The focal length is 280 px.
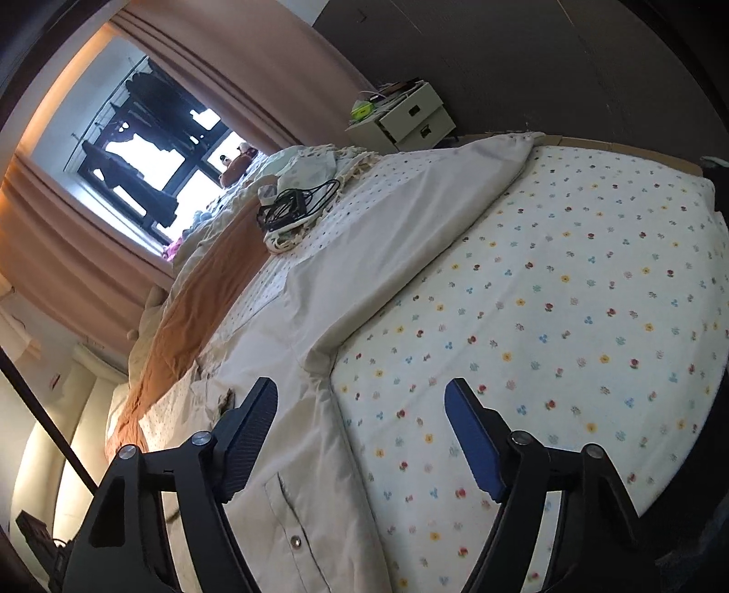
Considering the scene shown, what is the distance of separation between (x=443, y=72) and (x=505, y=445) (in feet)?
5.20

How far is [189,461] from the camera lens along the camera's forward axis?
0.207 ft

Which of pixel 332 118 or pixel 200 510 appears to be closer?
pixel 200 510

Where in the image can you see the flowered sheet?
[569, 342]

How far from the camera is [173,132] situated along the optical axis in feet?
4.53

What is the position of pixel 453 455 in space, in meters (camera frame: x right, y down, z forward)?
(0.065, 0.103, 0.174)

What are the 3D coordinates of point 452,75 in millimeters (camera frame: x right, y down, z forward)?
(451, -1136, 1006)

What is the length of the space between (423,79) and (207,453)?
1.71 meters

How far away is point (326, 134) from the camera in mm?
1287

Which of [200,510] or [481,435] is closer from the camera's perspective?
[200,510]

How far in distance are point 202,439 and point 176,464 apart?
13mm

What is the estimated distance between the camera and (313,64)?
1.10 meters

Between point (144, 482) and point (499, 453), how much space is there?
0.354 feet

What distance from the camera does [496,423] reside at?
78mm

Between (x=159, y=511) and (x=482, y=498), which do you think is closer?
(x=159, y=511)

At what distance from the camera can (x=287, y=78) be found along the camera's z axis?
109.3 centimetres

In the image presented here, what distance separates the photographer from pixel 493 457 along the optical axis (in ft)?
0.22

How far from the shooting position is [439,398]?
0.21 meters
